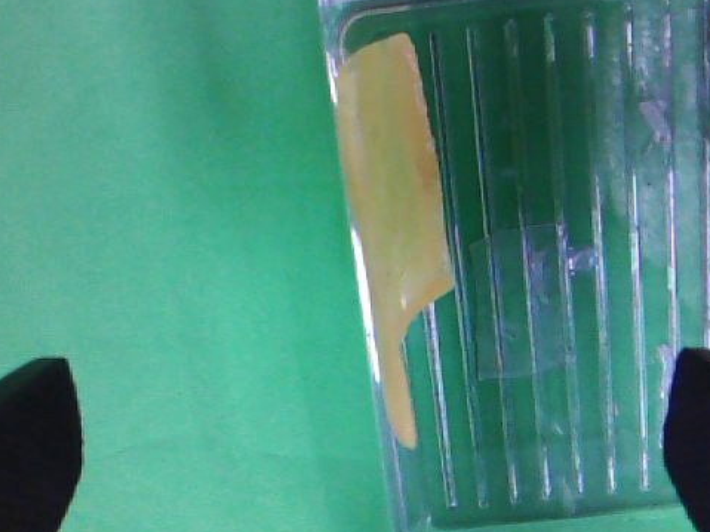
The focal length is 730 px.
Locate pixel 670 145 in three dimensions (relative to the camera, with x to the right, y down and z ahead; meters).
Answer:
(0.095, -0.036, 0.218)

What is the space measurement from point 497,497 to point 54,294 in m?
0.16

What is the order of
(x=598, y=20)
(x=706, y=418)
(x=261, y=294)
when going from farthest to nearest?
(x=261, y=294) → (x=598, y=20) → (x=706, y=418)

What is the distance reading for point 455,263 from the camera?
0.23 m

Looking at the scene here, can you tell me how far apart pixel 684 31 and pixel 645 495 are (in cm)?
15.5

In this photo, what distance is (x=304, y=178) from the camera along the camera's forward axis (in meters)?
0.23

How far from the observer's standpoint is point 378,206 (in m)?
0.19

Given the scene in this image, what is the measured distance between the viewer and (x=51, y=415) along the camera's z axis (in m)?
0.11

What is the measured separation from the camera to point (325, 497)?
263 millimetres

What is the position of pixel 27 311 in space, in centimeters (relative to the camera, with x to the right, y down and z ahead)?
(-10.6, 1.4, 24.2)

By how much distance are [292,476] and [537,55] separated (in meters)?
0.16

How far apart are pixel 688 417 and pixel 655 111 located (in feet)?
0.42

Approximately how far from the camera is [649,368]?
242 millimetres

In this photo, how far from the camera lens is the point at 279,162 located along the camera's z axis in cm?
22.4

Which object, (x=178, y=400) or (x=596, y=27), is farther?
(x=178, y=400)

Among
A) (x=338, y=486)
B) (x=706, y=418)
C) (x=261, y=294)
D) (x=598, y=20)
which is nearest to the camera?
(x=706, y=418)

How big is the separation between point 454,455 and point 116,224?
0.445ft

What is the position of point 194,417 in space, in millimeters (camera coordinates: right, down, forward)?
(-54, 51, 254)

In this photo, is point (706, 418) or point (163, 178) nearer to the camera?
point (706, 418)

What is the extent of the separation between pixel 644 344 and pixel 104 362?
6.96 inches

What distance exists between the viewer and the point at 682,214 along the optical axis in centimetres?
22.5

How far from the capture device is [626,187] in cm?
22.3

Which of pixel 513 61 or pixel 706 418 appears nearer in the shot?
pixel 706 418
